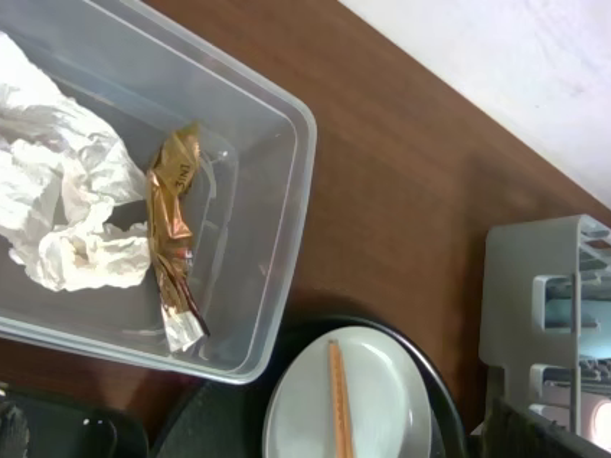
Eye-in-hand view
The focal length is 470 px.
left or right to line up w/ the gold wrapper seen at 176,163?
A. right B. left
B.
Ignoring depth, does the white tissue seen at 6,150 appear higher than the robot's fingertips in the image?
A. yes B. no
A.
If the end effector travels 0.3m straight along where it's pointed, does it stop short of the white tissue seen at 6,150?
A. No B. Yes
A.
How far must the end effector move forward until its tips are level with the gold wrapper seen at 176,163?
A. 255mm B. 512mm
A.
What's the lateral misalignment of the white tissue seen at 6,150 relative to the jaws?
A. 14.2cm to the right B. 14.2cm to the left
B.
